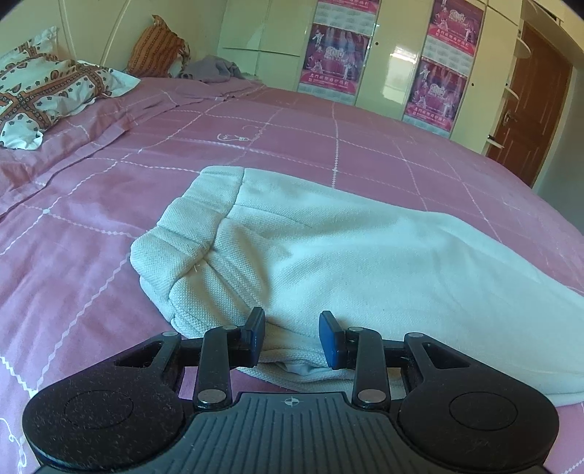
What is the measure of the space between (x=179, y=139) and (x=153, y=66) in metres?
0.690

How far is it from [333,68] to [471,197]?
5.493ft

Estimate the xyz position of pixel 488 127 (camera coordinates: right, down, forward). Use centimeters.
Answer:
(169.8, -108.0, 171.0)

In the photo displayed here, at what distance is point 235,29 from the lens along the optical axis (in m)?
1.506

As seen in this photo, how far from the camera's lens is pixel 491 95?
59.97 inches

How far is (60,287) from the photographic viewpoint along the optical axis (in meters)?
0.160

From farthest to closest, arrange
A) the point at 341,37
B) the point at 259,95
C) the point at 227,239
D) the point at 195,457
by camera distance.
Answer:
the point at 341,37 > the point at 259,95 > the point at 227,239 > the point at 195,457

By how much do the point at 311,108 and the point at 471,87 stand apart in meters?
1.730

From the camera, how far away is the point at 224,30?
1.512 meters

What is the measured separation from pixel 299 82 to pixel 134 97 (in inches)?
62.46

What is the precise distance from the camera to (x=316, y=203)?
25.3 cm

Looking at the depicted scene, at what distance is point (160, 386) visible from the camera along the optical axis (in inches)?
2.39

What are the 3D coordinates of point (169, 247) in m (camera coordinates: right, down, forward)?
(-0.078, -0.004, 0.165)

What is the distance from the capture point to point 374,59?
61.92 inches

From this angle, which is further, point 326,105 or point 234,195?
point 326,105

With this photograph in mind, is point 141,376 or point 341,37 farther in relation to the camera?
point 341,37

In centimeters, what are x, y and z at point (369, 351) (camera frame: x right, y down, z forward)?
(2.6, 3.3, 8.5)

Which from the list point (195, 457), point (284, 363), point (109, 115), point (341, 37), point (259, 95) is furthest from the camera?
point (341, 37)

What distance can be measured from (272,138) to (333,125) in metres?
0.242

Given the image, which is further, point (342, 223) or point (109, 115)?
point (109, 115)

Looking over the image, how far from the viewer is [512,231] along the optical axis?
1.471 feet

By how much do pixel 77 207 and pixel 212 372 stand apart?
293mm

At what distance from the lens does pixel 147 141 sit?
0.433 metres
